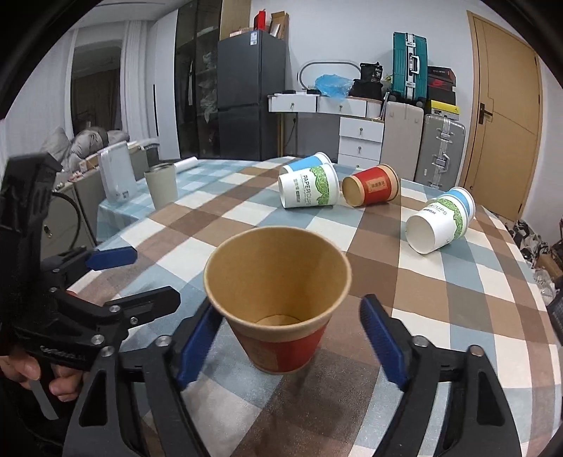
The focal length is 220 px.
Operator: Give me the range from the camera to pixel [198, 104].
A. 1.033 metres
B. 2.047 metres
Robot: B
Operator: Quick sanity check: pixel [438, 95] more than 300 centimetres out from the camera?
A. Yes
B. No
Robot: B
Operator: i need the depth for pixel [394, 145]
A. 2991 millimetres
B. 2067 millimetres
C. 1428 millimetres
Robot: C
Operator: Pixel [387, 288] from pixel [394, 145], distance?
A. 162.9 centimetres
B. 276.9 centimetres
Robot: A
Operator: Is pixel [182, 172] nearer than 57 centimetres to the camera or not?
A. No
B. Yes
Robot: A
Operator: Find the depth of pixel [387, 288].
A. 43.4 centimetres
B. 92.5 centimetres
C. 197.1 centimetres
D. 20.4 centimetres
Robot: D
